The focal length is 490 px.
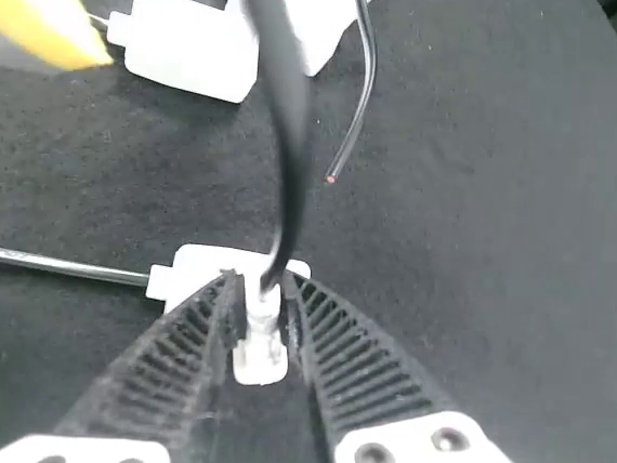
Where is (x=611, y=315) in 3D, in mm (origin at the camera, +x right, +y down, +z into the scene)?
(172, 48, 287)

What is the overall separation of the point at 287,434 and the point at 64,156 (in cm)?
13.1

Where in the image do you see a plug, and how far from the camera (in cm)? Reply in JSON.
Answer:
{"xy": [258, 355], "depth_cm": 13.3}

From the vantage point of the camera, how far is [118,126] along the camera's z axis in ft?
0.605

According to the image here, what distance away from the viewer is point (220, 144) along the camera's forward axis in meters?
0.201

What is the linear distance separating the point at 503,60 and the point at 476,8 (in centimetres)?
3.5

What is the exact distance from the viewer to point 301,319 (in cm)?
11.2

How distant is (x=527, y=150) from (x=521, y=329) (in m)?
0.103

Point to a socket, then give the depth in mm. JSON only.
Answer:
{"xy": [192, 267], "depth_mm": 170}

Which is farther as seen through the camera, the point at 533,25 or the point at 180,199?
the point at 533,25

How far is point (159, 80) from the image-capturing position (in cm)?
19.2

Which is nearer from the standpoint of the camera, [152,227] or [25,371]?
[25,371]

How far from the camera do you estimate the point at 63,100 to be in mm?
178

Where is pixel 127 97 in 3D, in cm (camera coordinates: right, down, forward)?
(-7.0, -5.2, 18.8)

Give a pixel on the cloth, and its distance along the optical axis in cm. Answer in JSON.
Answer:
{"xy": [476, 184], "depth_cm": 26.2}

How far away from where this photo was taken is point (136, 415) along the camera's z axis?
8.2 centimetres

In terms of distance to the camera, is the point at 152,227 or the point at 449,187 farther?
the point at 449,187

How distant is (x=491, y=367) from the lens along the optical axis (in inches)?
9.45

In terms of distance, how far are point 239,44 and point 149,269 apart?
92 millimetres

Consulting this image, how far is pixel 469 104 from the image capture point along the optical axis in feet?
0.896
